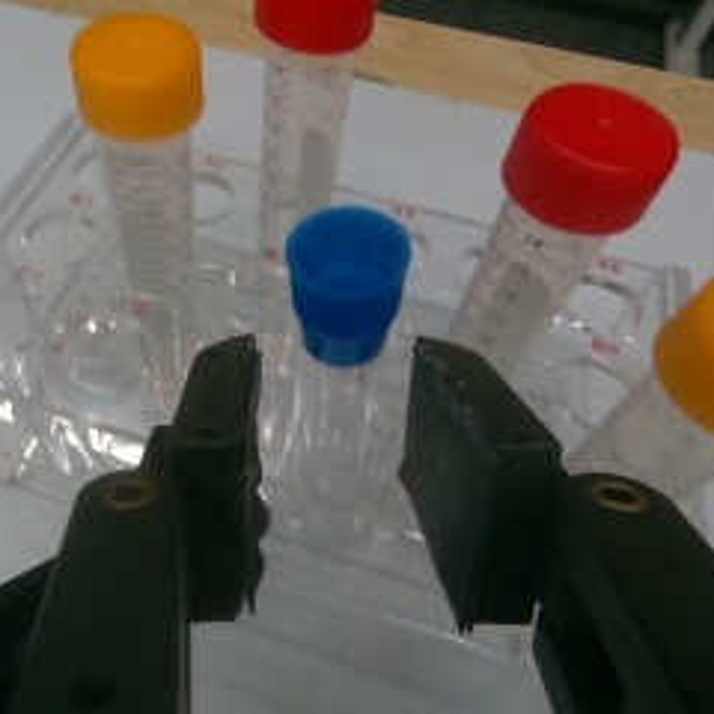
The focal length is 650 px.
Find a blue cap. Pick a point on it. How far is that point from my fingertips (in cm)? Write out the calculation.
Where the fingertips would meet: at (321, 394), depth ≈ 11.2 cm
Blue cap: at (346, 245), depth ≈ 7.0 cm
Forward = object depth − fingertip depth = 7.0 − 11.2 = -4.2 cm
Right of the fingertips ≈ -0.1 cm
Down from the fingertips ≈ -1.8 cm
Distance = √(forward² + right² + down²) = √((-4.2)² + (-0.1)² + (-1.8)²) = 4.6 cm
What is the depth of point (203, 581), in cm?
7.7
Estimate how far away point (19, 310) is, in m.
0.133
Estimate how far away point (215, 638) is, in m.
0.166
